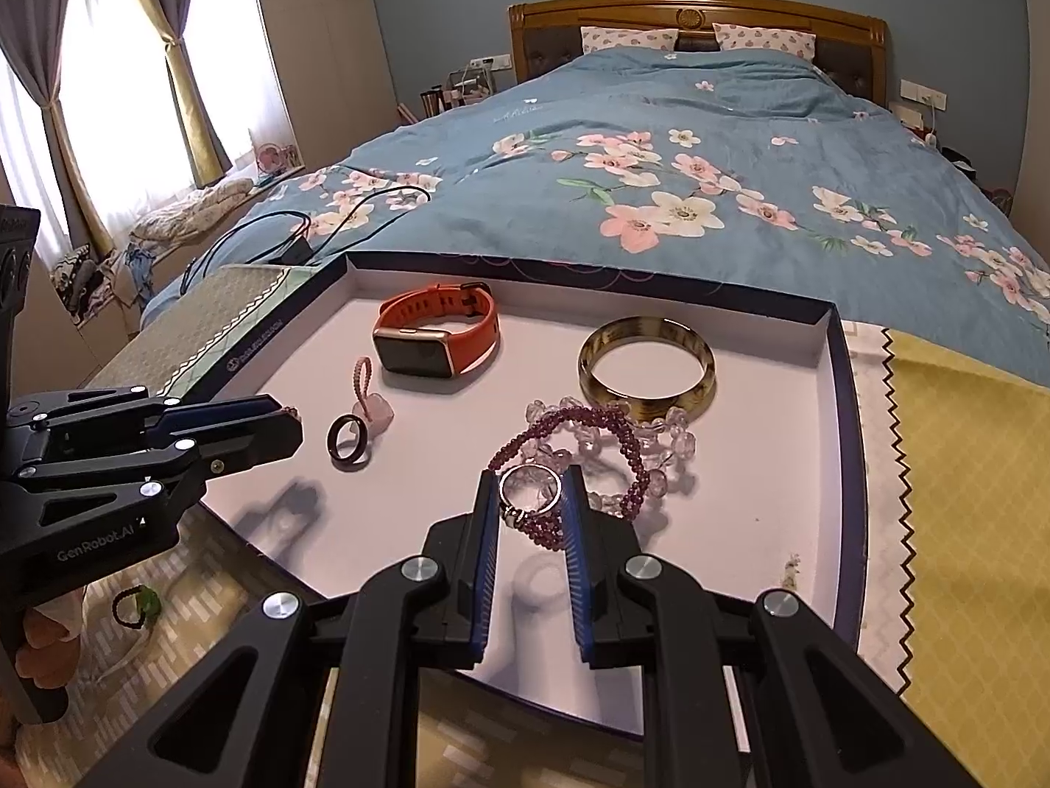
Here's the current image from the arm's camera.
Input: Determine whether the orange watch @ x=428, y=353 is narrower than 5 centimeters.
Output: No
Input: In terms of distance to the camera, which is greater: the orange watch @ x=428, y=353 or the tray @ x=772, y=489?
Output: orange watch
